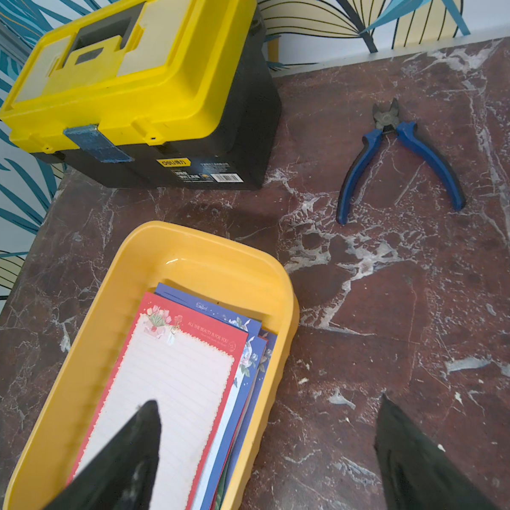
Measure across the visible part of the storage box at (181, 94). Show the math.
Physical size ≈ 36.8 cm
Edge pixels: (9, 94), (277, 94)
Apparent size = 277 - 9 = 268 px
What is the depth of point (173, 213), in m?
0.451
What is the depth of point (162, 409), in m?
0.334
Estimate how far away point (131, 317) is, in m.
0.387
